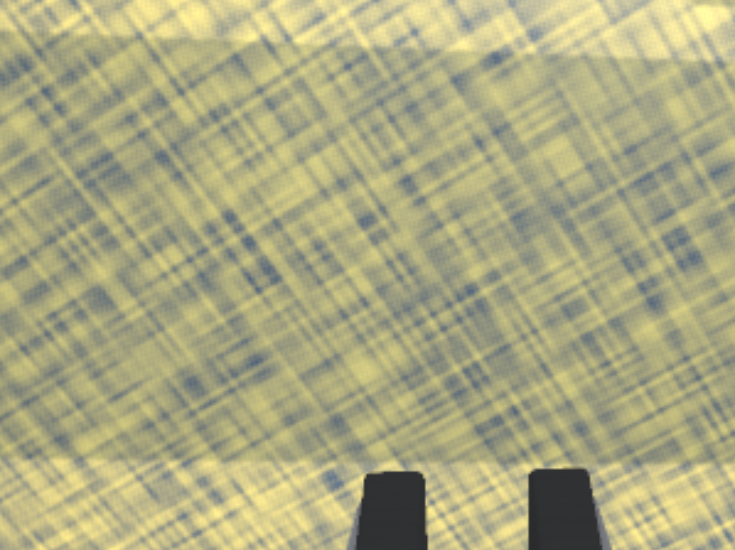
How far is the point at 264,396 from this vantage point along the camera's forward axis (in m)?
0.274

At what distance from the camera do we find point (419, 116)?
0.808 ft

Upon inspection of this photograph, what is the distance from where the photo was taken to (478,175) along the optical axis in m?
0.250

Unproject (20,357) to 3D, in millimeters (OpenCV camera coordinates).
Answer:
(-76, 18, 275)

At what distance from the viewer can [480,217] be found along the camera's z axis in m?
0.254

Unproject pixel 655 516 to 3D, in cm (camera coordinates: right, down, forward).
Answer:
(6.6, 5.5, 27.8)

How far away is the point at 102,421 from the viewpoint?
0.279m

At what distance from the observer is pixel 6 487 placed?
0.945 feet

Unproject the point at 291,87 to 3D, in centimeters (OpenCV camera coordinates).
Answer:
(-1.5, -3.8, 24.6)

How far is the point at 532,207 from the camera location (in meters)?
0.252

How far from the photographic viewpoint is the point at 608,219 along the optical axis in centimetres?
25.1

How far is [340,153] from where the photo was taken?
25.1cm
